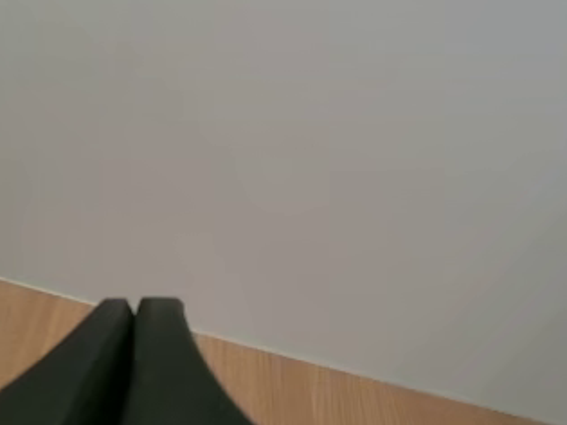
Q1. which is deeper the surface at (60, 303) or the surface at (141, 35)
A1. The surface at (60, 303).

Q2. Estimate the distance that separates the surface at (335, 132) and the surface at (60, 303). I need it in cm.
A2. 20.0 cm.

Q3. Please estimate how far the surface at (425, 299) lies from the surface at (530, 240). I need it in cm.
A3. 7.2 cm.

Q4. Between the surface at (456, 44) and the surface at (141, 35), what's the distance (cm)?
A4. 17.2 cm.

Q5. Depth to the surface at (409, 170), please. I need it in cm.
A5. 41.4 cm.

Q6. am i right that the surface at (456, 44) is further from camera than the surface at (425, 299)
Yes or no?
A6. No.

